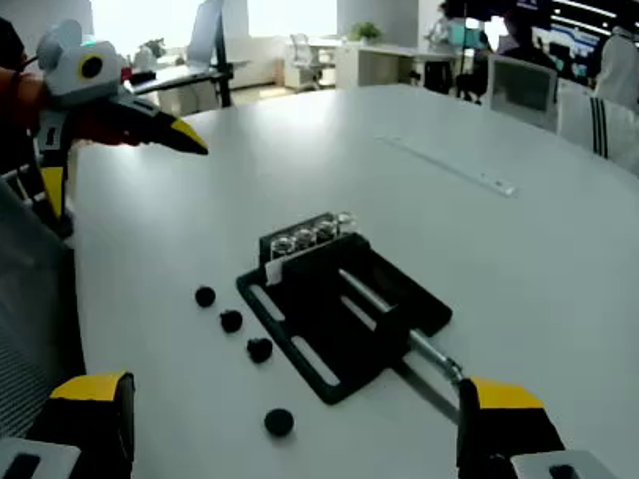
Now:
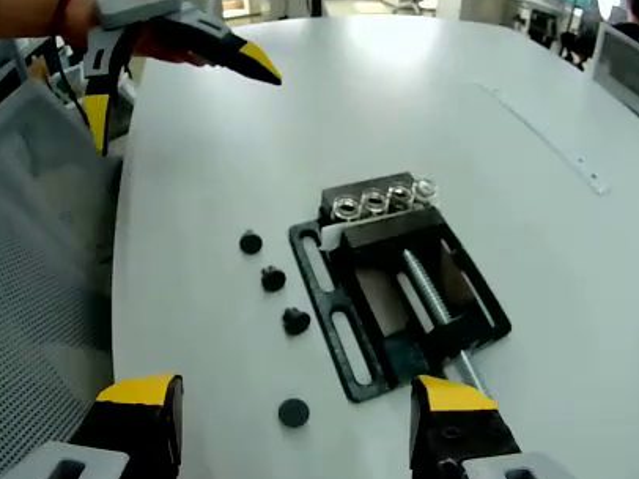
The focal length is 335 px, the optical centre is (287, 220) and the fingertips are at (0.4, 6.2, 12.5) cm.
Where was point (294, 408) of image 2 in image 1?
[278, 417]
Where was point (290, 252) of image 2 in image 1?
[240, 297]
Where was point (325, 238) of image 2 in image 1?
[269, 273]
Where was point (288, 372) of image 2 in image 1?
[263, 390]
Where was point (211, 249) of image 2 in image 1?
[170, 306]
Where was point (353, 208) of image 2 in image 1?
[288, 244]
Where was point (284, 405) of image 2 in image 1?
[268, 416]
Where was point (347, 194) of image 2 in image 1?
[281, 235]
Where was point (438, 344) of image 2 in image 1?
[388, 339]
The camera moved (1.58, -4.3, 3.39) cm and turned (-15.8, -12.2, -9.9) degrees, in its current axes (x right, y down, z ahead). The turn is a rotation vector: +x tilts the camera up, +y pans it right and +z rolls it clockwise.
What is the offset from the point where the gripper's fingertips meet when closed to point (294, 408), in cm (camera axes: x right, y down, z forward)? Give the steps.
In image 1: (278, 417)
Lens distortion: noticeable, but triangulation still works here
Without the rotation = (278, 417) rotated by (15.8, 12.2, 9.9) degrees = (324, 311)
Shift in y = 311 - 408 = -97 px
Pixels from centre = 311 - 220 = 91 px
Depth = (focal length × move down - pixels from centre × move ahead) / shift = (335 × (-4.3) - 91 × 3.39) / (-97) = (-1440.5 - 308.49) / (-97) = -1748.99 / (-97) = 18.0 cm
Right of the camera ≈ 0.4 cm
Down from the camera ≈ 11.4 cm
Offset = (right, down, depth) - fingertips = (0.4, 11.4, 18.0) - (0.4, 6.2, 12.5) = (0.0, 5.2, 5.5) cm
Would the fingertips close on that exact spot? no
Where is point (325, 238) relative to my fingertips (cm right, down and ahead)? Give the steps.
In image 1: (269, 273)
Lens distortion: small
Without the rotation = (269, 273) rotated by (15.8, 12.2, 9.9) degrees = (340, 183)
Shift in y = 183 - 238 = -55 px
Pixels from centre = 183 - 220 = -37 px
Depth = (focal length × move down - pixels from centre × move ahead) / shift = (335 × (-4.3) - (-37) × 3.39) / (-55) = (-1440.5 - (-125.43)) / (-55) = -1315.07 / (-55) = 23.9 cm
Right of the camera = (x - centre x) × depth / focal length = (325 - 287) × 23.9 / 335 = 2.7 cm
Down from the camera = (y - centre y) × depth / focal length = (238 - 220) × 23.9 / 335 = 1.3 cm
Offset = (right, down, depth) - fingertips = (2.7, 1.3, 23.9) - (0.4, 6.2, 12.5) = (2.3, -4.9, 11.4) cm
Would the fingertips close on that exact spot? no
